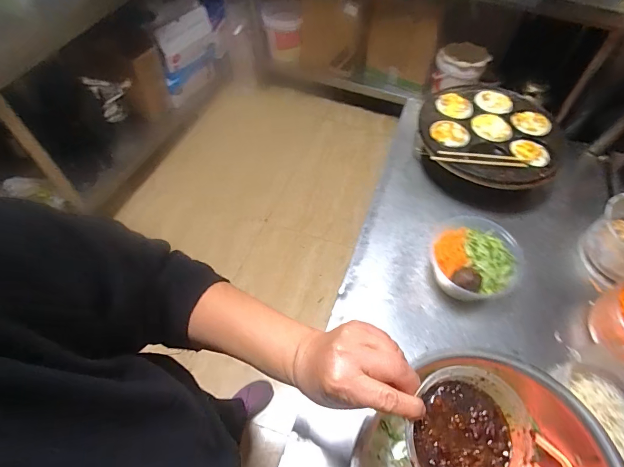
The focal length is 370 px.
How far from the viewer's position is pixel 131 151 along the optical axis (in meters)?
1.75

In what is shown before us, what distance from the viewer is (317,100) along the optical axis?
7.231 feet

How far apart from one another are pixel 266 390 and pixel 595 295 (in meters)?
0.98

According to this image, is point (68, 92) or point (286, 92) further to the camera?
point (286, 92)

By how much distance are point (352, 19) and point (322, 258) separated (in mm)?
1194

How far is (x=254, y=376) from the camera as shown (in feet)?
4.29

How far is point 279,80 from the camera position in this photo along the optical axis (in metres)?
2.20

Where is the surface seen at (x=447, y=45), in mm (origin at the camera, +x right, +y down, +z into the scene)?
(654, -893, 1750)

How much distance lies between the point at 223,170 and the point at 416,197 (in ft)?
3.93

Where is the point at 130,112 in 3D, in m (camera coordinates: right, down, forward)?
(-0.793, -0.530, 1.748)

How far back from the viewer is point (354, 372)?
0.896 ft

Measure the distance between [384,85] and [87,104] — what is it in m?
1.40

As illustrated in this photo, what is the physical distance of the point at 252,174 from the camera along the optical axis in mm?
1818

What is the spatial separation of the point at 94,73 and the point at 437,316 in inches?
63.85

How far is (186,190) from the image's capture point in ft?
5.76

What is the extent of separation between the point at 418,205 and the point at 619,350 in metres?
0.43

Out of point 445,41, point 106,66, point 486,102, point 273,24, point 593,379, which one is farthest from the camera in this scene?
point 273,24

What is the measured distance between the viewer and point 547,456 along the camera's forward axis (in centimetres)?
46.5

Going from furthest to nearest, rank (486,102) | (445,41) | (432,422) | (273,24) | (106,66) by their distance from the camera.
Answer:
(273,24), (445,41), (106,66), (486,102), (432,422)

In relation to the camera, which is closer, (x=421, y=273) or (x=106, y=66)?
(x=421, y=273)

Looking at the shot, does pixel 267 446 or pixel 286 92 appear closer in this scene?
pixel 267 446

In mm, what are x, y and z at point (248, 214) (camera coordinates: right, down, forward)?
(-281, -82, 1727)

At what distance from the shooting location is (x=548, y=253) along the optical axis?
0.72m
